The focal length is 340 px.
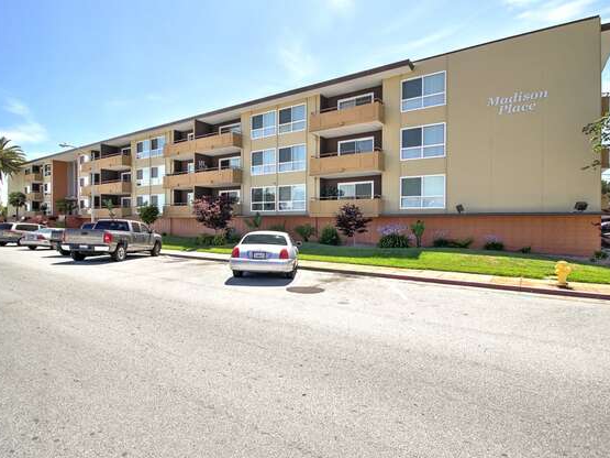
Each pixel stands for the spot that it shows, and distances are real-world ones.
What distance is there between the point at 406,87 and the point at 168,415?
23.8m

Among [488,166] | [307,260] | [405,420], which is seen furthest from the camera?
[488,166]

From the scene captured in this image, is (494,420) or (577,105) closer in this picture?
(494,420)

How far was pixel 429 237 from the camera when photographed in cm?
2127

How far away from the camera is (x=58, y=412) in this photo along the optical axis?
3.29 m

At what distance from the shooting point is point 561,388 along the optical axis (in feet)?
12.7

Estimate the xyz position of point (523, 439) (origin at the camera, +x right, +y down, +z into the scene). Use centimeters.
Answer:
(184, 177, 287)

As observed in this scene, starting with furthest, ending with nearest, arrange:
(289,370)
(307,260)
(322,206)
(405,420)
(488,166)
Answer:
(322,206) → (488,166) → (307,260) → (289,370) → (405,420)

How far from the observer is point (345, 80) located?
2345cm

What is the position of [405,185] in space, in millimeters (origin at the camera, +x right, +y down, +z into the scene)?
(6622, -2880, 22691)

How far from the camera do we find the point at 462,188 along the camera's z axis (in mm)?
20830

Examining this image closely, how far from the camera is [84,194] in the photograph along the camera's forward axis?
45.8 meters

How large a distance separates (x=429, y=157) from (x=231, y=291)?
17.2 meters

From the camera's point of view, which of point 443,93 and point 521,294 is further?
point 443,93

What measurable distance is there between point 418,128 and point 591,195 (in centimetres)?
1006

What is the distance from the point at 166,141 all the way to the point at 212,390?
36.8 metres

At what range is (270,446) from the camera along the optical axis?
278 centimetres

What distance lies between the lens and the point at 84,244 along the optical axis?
15.8m

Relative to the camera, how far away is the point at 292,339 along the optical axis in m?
5.45

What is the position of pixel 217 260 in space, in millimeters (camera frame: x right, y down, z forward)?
(-4574, 1626, 17960)

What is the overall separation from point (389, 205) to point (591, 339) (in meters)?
17.7

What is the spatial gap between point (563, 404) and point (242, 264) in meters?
8.95

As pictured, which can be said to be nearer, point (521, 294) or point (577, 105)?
point (521, 294)
